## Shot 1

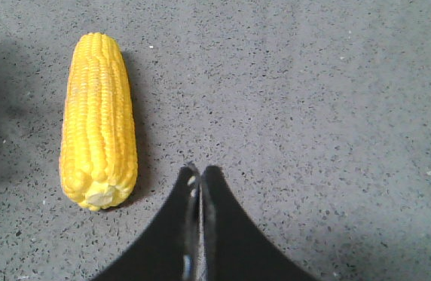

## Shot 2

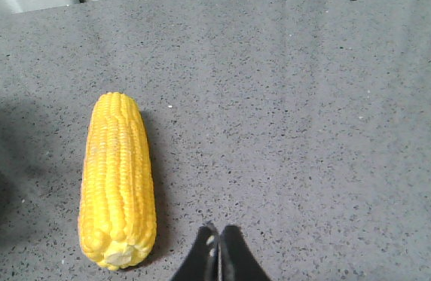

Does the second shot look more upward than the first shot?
yes
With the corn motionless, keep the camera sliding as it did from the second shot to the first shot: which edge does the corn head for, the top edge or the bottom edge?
the top edge
